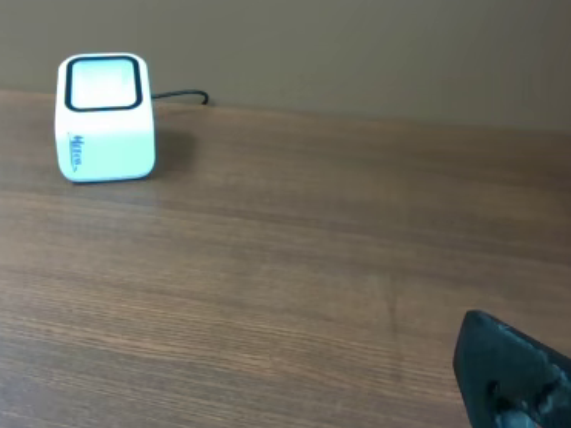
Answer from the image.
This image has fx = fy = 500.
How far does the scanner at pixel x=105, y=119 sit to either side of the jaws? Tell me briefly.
Something like 4.0 in to the left.
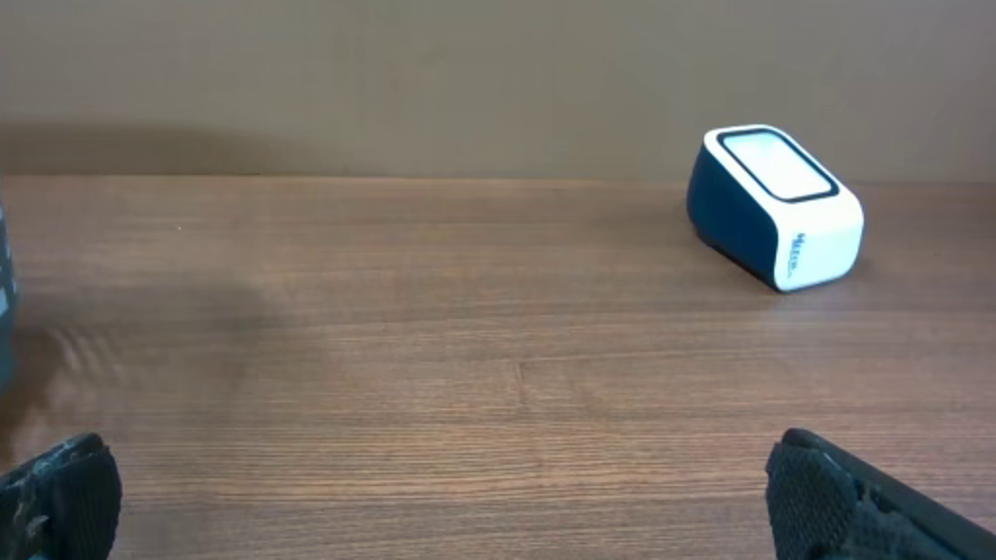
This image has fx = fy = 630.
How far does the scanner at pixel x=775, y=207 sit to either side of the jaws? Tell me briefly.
Something like 9.2 in to the right.
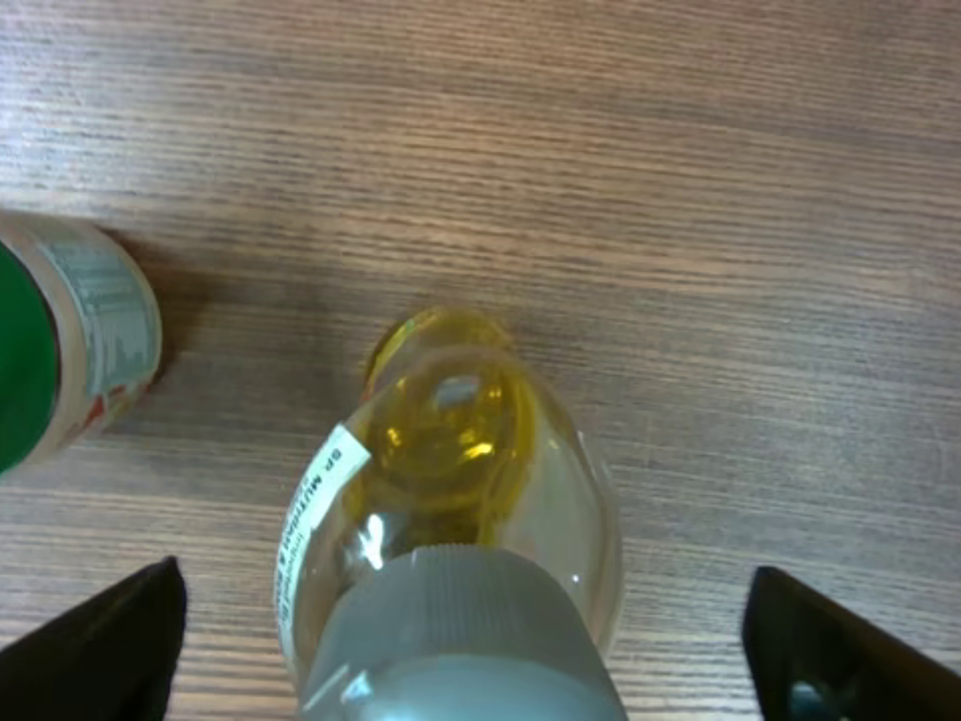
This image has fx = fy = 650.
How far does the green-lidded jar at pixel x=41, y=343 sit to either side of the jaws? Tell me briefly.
Something like 3.5 in to the left.
